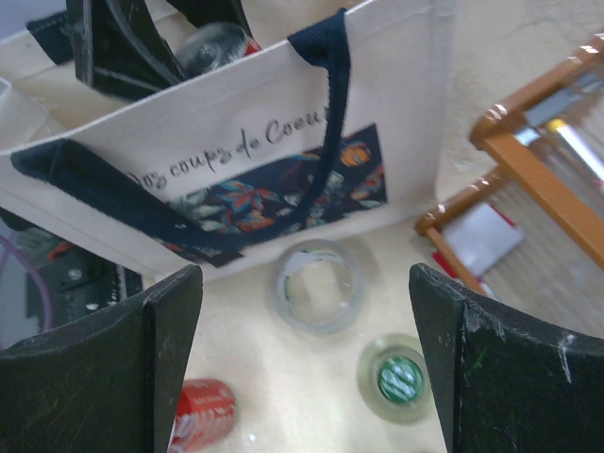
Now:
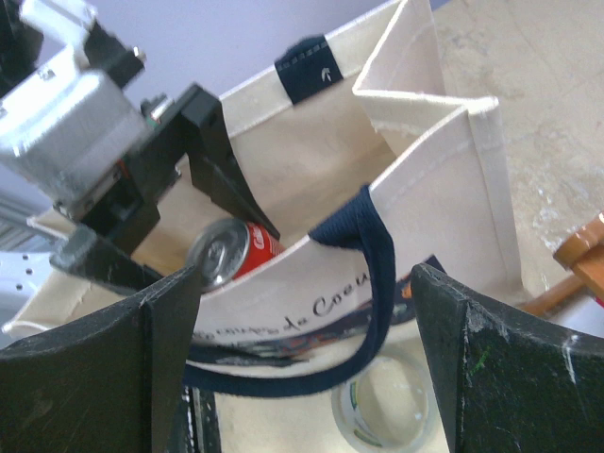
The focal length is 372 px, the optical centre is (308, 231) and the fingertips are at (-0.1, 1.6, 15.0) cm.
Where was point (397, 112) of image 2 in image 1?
out of view
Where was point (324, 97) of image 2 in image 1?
out of view
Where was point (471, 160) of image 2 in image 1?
[426, 29]
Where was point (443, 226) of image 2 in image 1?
[390, 95]
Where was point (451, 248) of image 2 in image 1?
[391, 125]
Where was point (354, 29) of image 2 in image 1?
out of view
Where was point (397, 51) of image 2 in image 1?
out of view
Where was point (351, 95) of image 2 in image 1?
out of view
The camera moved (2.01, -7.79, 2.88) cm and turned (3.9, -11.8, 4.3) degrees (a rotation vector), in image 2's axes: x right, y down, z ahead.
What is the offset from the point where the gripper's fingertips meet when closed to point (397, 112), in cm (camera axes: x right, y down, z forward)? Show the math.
Match in image 1: out of view, so can't triangulate
Estimated depth ≈ 19.0 cm
Right of the camera = (x − centre x) × depth / focal length = (397 − 308) × 19.0 / 372 = 4.5 cm
Down from the camera = (y − centre y) × depth / focal length = (112 − 231) × 19.0 / 372 = -6.1 cm
From the fingertips = (right, down, depth) − fingertips = (4.5, -6.1, 19.0) − (-0.1, 1.6, 15.0) = (4.6, -7.7, 4.0) cm
If I closed now, would that point be between the fingertips? no
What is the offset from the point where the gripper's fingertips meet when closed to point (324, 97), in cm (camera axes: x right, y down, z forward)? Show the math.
Match in image 1: out of view, so can't triangulate
Estimated depth ≈ 26.1 cm
Right of the camera = (x − centre x) × depth / focal length = (324 − 308) × 26.1 / 372 = 1.1 cm
Down from the camera = (y − centre y) × depth / focal length = (97 − 231) × 26.1 / 372 = -9.4 cm
From the fingertips = (right, down, depth) − fingertips = (1.1, -9.4, 26.1) − (-0.1, 1.6, 15.0) = (1.2, -11.0, 11.1) cm
If I closed now, would that point be between the fingertips? no
